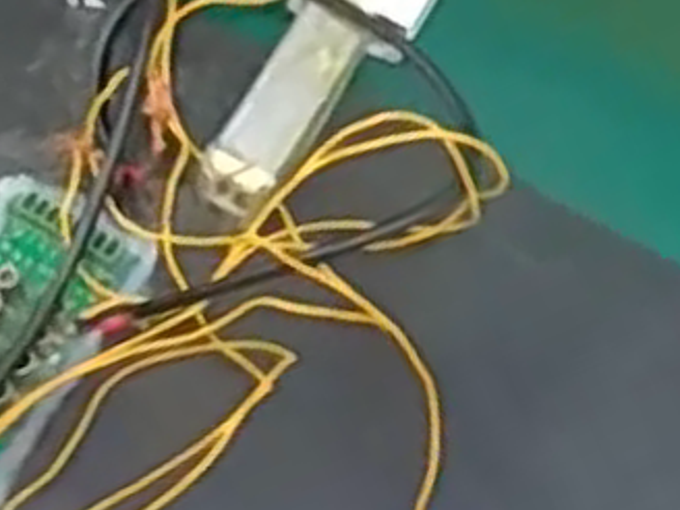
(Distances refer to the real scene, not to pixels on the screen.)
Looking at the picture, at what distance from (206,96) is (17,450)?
0.120 metres

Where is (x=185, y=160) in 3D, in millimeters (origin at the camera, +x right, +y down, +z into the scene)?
(-43, -26, 418)

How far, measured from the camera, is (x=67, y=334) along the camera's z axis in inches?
15.78

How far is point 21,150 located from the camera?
0.426 meters

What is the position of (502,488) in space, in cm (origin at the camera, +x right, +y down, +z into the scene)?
(4.4, 6.3, 40.9)

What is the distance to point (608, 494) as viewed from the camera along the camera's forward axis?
16.17 inches

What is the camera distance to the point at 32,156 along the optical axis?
0.427m

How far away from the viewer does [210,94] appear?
1.438ft

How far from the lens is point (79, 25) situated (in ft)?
1.461

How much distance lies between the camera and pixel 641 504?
1.345ft

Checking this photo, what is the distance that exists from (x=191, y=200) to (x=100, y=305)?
42mm

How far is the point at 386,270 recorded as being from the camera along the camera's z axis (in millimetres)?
419

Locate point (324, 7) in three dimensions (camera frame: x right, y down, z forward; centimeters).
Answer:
(-0.5, -7.1, 43.5)

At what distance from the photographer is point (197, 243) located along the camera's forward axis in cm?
41.7
